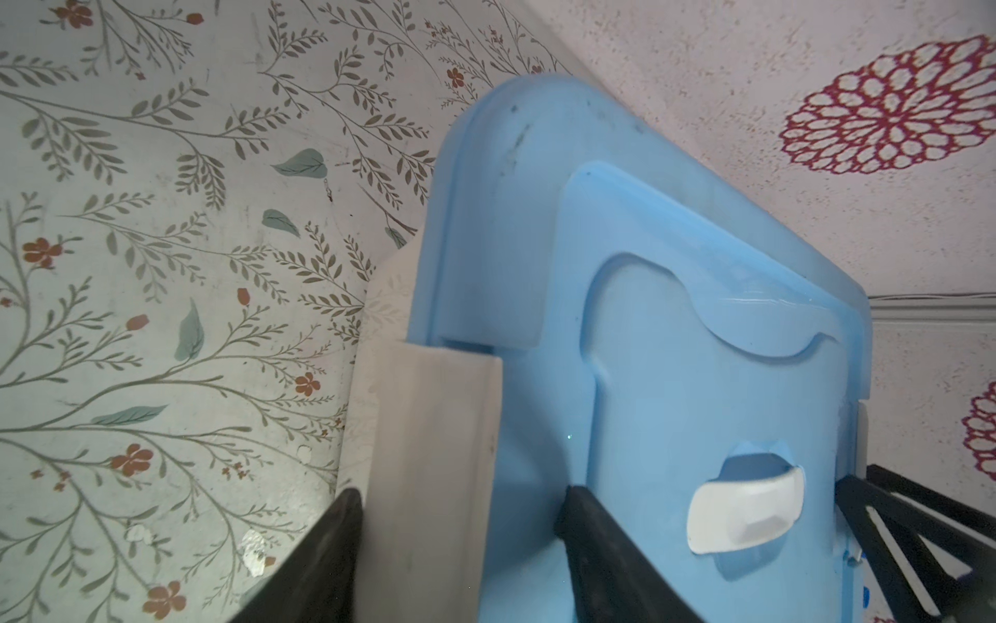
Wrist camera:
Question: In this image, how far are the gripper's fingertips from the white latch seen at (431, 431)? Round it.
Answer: That's about 3 cm.

